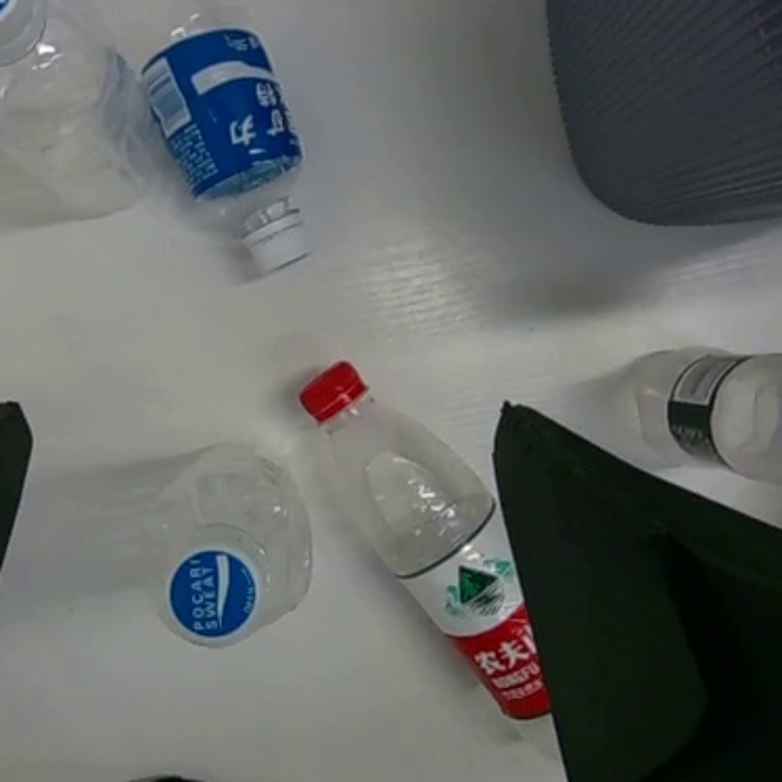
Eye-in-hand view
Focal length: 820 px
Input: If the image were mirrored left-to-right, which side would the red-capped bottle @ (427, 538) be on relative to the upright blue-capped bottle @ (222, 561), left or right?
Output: left
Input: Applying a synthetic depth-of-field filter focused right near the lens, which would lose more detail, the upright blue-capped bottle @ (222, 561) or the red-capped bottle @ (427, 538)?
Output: the red-capped bottle
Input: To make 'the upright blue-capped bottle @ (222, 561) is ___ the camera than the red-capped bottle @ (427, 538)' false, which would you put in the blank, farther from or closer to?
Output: farther from
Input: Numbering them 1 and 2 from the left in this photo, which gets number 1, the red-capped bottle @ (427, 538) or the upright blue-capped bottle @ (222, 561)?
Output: the upright blue-capped bottle
